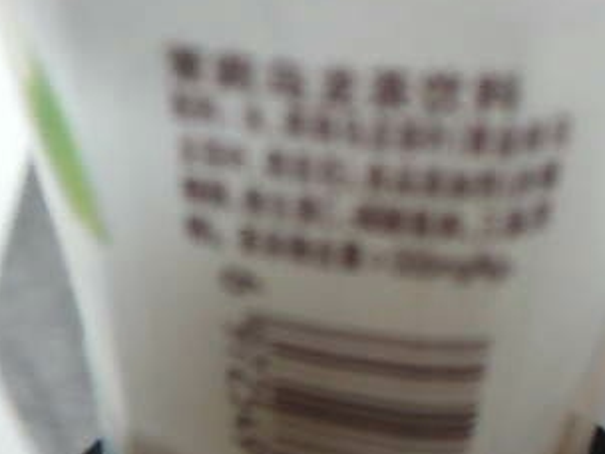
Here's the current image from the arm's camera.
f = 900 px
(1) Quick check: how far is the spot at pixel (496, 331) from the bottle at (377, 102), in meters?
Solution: 0.019 meters
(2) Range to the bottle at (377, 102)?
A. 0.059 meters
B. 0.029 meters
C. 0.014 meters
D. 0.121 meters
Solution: A.
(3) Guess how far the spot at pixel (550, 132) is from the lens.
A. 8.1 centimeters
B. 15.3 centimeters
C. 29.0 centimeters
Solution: B.
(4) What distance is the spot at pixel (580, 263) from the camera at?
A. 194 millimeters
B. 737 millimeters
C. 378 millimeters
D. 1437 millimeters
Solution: A.
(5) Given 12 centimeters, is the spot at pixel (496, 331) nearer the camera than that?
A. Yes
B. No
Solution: A.
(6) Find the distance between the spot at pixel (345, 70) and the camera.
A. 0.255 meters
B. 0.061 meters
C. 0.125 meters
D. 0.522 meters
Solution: B.
